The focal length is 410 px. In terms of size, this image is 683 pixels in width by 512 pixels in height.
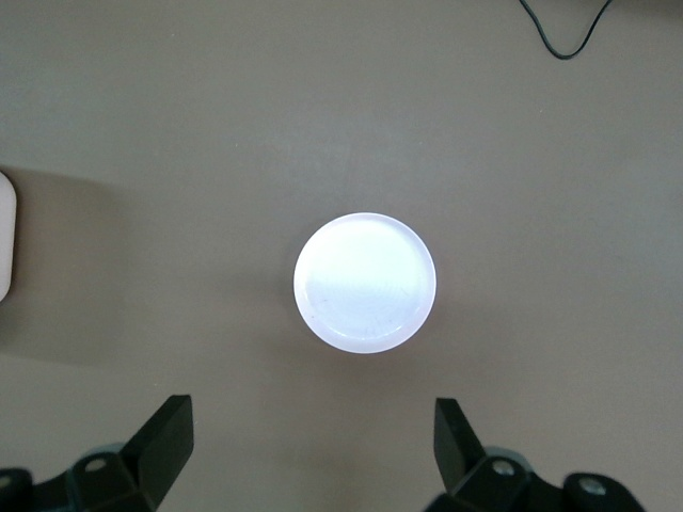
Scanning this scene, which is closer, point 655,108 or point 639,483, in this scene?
point 655,108

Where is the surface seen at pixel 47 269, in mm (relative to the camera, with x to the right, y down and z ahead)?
(-408, 16, 563)

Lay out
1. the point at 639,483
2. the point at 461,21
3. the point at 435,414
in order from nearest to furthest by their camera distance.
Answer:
the point at 435,414, the point at 461,21, the point at 639,483

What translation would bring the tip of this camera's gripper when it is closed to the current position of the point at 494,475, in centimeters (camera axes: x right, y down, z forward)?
(4.8, -0.6, -6.2)

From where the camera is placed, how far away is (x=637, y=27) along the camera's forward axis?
520mm

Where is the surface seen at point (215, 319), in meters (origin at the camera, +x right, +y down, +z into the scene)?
(-0.177, 0.085, 0.566)

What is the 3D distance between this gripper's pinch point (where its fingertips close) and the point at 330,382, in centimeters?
42.3

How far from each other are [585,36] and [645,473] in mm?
598

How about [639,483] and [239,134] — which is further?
[639,483]

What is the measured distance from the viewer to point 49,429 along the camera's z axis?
1.917 feet

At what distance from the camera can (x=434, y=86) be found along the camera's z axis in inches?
20.94

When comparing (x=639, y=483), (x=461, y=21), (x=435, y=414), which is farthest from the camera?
(x=639, y=483)

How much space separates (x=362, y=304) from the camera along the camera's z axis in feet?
1.83

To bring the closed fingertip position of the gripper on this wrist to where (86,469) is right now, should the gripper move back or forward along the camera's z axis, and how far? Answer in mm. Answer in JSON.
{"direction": "back", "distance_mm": 61}

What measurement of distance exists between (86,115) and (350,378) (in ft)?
1.64

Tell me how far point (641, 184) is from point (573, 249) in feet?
0.40

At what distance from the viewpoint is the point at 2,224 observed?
1.718 ft

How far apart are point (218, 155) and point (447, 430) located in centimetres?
50.0

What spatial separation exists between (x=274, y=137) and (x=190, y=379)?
35.2 cm

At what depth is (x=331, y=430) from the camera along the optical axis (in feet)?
1.89

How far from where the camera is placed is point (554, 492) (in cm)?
10.2

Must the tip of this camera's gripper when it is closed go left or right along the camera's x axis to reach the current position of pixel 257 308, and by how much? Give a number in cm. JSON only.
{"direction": "left", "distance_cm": 10.7}

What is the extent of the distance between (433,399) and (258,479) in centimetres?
27.4

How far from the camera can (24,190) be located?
21.79 inches

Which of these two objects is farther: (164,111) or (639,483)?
(639,483)

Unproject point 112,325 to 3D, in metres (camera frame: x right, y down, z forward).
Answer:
(-0.321, 0.095, 0.569)

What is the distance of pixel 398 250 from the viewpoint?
0.55 metres
